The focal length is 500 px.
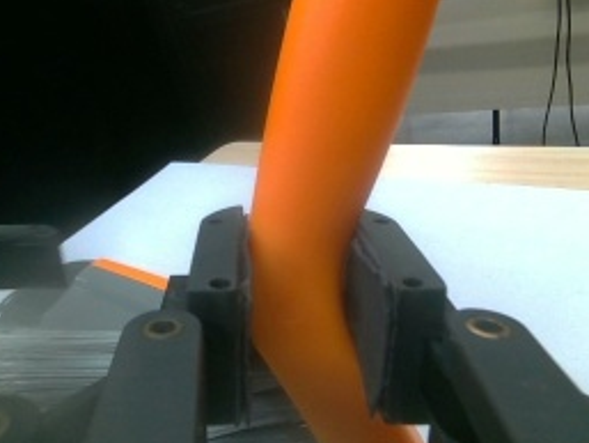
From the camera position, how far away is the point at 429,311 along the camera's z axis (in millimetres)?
74

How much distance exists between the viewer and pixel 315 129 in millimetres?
77

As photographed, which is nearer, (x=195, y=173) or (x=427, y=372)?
(x=427, y=372)

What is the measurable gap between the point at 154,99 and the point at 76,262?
2.668 feet

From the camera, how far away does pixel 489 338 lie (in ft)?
0.226

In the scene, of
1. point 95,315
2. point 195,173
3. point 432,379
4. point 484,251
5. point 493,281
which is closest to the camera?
point 432,379

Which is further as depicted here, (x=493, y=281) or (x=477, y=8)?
(x=477, y=8)

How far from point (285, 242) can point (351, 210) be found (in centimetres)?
1.2

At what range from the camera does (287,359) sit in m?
0.089

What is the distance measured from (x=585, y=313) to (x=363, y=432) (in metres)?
0.236

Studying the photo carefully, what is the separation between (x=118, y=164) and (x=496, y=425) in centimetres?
114.3

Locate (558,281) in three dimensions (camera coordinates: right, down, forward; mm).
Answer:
(152, 35, 303)

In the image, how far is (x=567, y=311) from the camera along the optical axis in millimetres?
282

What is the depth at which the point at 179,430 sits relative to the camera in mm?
50

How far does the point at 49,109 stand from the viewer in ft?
3.316

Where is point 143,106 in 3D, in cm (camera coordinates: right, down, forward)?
(-36.3, -27.5, 116.3)

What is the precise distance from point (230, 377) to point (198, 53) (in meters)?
1.261

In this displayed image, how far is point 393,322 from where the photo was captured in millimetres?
75

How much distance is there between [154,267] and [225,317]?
0.380 m

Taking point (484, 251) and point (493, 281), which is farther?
point (484, 251)

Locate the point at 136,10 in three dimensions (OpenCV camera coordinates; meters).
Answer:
(-0.388, -0.517, 1.184)

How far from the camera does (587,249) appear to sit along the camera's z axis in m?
0.318

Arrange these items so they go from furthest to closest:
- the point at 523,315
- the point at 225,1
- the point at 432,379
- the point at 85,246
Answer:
the point at 225,1
the point at 85,246
the point at 523,315
the point at 432,379
